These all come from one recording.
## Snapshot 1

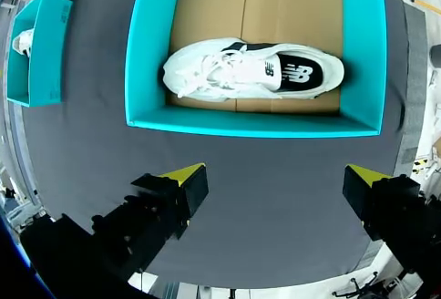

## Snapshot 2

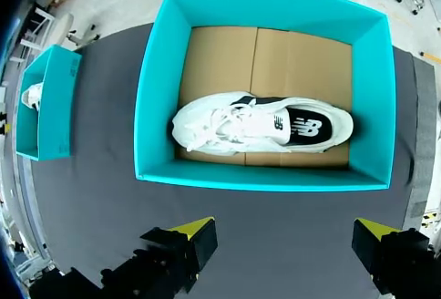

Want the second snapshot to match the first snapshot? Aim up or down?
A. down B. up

A

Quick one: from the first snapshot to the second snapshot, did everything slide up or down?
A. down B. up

A

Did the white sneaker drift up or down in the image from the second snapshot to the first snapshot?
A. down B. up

B

